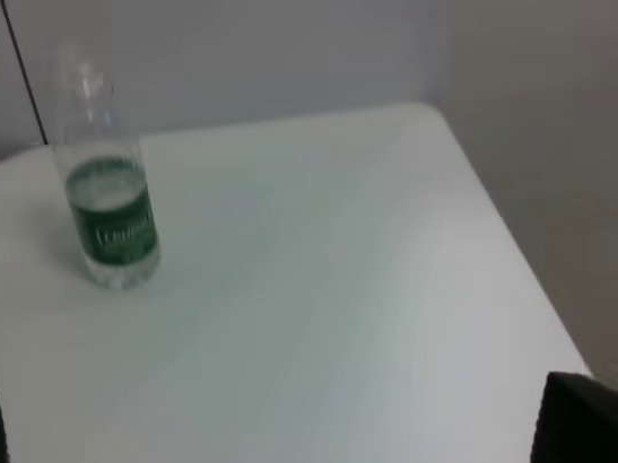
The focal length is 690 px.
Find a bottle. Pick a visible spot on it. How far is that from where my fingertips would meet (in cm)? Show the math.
Where the fingertips would meet: at (273, 442), depth ≈ 12.0 cm
Bottle: at (99, 164), depth ≈ 46.4 cm
Forward = object depth − fingertip depth = 46.4 − 12.0 = 34.4 cm
Right of the fingertips ≈ -10.9 cm
Down from the fingertips ≈ -10.2 cm
Straight-line distance = √(forward² + right² + down²) = √(34.4² + (-10.9)² + (-10.2)²) = 37.5 cm
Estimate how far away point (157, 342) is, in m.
0.485
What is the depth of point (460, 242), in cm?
58.6
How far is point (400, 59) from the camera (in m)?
0.711
